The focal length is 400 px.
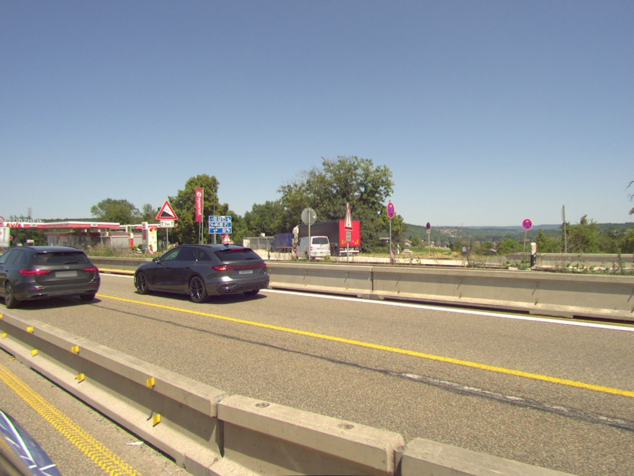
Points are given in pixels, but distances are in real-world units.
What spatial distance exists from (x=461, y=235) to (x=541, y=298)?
9.31ft

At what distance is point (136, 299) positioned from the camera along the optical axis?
10.9 m

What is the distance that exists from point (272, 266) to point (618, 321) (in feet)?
23.6

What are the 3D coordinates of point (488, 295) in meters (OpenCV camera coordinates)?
(3.57, 1.16, 8.13)

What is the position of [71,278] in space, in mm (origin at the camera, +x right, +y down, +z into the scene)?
(-5483, 874, 9011)

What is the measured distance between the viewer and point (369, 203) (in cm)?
6343

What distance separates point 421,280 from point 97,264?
7.65 m

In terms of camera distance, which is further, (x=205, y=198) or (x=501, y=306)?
(x=205, y=198)

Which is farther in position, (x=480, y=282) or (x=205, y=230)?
(x=205, y=230)

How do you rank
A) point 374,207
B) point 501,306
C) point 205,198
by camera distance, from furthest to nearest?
point 374,207 > point 205,198 > point 501,306

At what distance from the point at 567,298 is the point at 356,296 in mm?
4855

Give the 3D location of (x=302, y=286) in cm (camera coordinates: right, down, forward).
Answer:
(-40, 137, 1149)

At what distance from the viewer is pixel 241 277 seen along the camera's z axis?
937 cm

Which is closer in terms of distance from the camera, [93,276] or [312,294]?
[93,276]

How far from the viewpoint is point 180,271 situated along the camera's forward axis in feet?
34.2

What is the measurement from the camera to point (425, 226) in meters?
34.4

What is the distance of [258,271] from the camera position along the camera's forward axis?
9636 mm

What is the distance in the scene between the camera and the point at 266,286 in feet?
31.9

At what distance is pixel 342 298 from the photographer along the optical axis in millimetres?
10068

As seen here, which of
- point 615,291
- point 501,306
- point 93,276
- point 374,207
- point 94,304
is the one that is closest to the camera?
point 615,291

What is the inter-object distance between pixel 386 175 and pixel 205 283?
55996 millimetres

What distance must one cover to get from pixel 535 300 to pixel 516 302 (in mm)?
344

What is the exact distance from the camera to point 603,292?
690 centimetres
